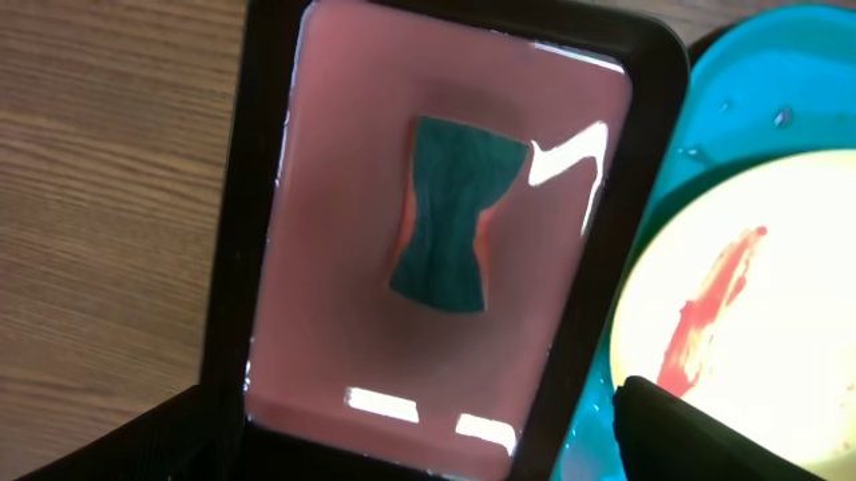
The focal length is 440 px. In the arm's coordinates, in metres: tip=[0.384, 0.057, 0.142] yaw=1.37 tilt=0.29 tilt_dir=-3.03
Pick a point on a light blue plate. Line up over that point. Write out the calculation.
Light blue plate: pixel (771, 99)
Going straight down, the gripper lands at: (448, 267)
Offset right in the image: about 0.152 m
Offset up in the image: about 0.083 m
Image right, in the arm's axes = (cos(yaw), sin(yaw)) = (cos(1.37), sin(1.37)) = (0.199, 0.980)
Image up, in the arm's axes = (-sin(yaw), cos(yaw)) = (-0.980, 0.199)
Move = offset right * image right + offset up * image up = 0.152 * (0.199, 0.980) + 0.083 * (-0.980, 0.199) = (-0.051, 0.165) m
Target = tip + move = (0.384, 0.057) + (-0.051, 0.165) = (0.333, 0.222) m
Length of the move = sqrt((-0.051)^2 + 0.165^2) = 0.173 m
Lined up already (within 0.02 m)? 0.173 >= 0.02, so no
